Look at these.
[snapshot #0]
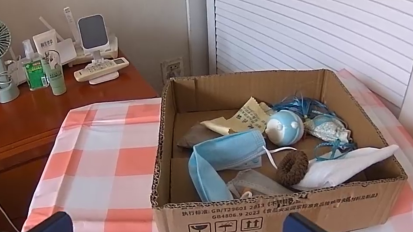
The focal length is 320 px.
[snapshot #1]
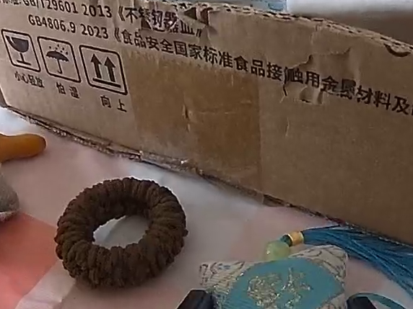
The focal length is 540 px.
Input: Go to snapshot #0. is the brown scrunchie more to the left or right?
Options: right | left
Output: right
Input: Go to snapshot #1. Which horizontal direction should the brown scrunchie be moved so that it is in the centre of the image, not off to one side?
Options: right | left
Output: right
